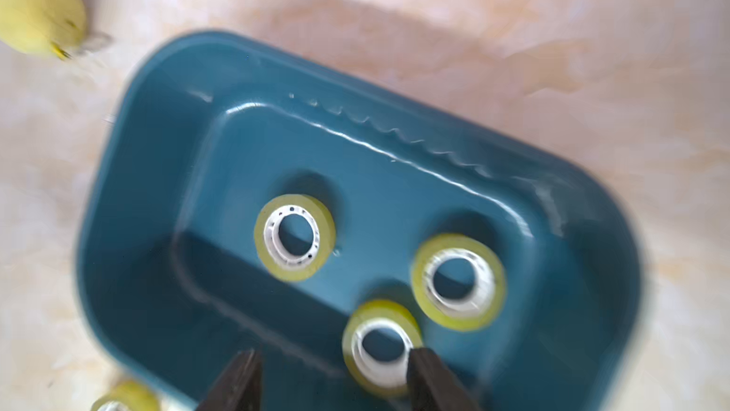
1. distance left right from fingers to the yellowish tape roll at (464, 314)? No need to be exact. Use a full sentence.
The side-to-side move that centers the gripper on the yellowish tape roll at (464, 314) is 8 centimetres right.
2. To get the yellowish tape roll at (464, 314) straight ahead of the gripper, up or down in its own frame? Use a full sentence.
To aim directly at the yellowish tape roll at (464, 314), the end effector must shift, in its own frame, down.
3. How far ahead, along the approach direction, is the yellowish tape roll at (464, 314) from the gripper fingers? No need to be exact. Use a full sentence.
The yellowish tape roll at (464, 314) lies ahead of the gripper tips, along the gripper axis, by 7 centimetres.
